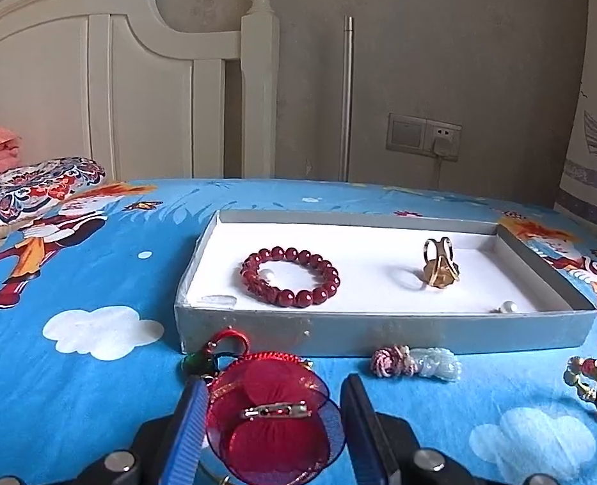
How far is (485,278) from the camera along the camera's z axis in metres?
0.327

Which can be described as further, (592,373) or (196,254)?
(196,254)

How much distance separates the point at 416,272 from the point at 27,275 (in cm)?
34.9

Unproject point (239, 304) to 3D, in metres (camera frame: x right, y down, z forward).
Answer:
(-0.040, 0.042, 0.268)

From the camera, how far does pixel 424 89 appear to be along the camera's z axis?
2.765 ft

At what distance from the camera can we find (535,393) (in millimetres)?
196

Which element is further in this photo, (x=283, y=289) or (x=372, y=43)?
(x=372, y=43)

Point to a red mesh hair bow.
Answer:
(276, 430)

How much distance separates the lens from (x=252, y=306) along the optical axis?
0.267 meters

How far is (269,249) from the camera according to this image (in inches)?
13.54

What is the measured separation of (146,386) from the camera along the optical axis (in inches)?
7.52

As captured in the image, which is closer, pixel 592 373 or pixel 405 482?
pixel 405 482

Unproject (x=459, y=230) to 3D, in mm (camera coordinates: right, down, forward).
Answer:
(164, -16, 381)

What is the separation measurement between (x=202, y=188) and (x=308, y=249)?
0.229m

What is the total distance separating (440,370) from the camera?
20.5cm

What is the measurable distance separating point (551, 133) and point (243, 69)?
751 mm

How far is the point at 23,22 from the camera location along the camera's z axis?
85.3 centimetres

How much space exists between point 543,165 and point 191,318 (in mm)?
954
